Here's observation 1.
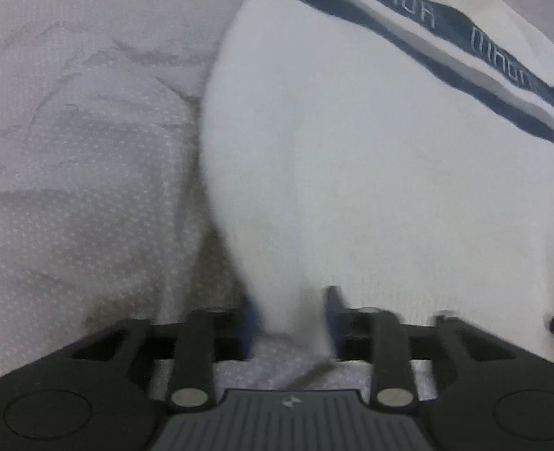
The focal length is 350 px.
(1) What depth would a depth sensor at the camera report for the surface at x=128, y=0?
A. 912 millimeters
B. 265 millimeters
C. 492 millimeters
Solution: B. 265 millimeters
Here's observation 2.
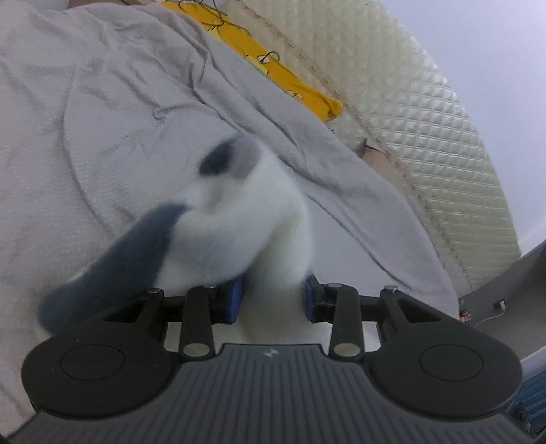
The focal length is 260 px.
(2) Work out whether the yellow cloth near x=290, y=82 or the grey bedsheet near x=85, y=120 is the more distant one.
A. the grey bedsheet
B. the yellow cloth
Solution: B. the yellow cloth
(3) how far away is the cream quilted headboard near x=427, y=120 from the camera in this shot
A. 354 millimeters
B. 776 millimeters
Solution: B. 776 millimeters
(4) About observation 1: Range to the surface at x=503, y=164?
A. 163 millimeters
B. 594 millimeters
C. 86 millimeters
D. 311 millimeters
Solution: D. 311 millimeters
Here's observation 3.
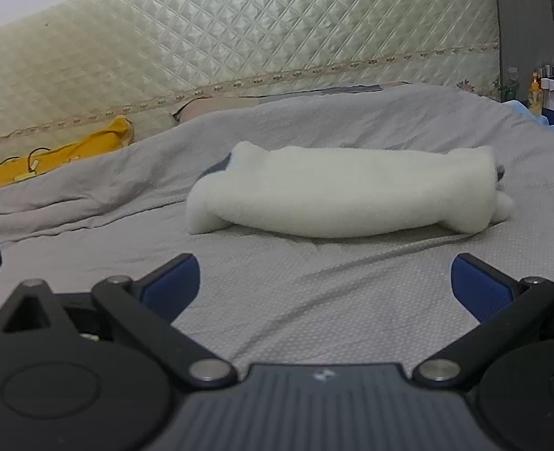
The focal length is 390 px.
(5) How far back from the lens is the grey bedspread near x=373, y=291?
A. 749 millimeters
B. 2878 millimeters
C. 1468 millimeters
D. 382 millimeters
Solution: D. 382 millimeters
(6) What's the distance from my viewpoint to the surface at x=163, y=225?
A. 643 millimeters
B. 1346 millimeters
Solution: A. 643 millimeters
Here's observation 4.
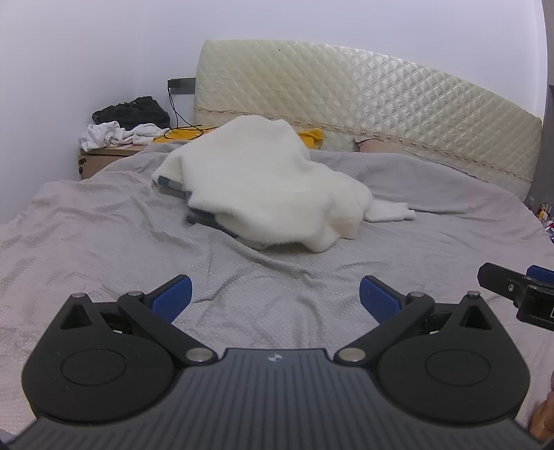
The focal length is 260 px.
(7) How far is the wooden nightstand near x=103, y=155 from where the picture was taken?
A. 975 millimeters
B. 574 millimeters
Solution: A. 975 millimeters
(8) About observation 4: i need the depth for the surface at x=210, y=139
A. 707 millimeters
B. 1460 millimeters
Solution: A. 707 millimeters
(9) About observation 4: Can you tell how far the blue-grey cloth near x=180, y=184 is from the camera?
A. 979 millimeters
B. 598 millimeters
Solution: B. 598 millimeters
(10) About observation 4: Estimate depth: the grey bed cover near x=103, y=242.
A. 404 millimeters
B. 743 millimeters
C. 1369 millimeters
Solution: A. 404 millimeters
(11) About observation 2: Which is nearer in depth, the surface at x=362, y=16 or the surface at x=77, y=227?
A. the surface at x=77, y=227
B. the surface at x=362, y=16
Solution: A. the surface at x=77, y=227
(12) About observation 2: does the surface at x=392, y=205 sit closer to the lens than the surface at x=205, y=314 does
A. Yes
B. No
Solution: B. No
